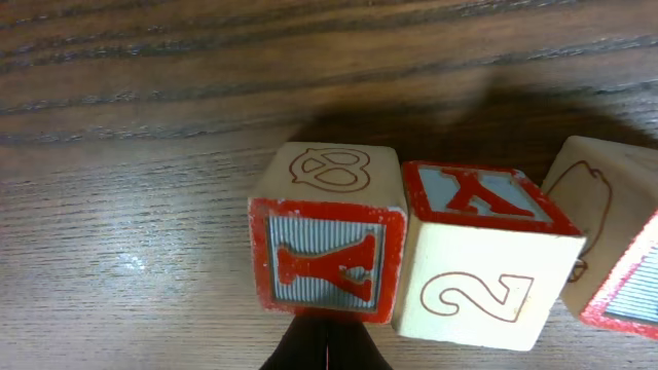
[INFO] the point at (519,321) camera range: 3 in
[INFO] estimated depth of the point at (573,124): 3 in
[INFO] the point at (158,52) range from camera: 3 in
